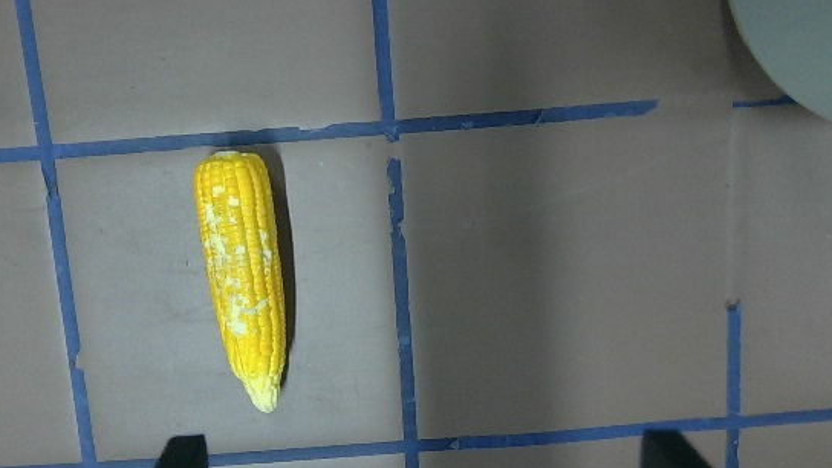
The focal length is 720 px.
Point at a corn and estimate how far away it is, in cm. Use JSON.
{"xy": [231, 185], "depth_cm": 44.5}
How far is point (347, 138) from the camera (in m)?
0.483
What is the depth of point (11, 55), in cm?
47.1
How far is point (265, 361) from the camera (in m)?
0.470
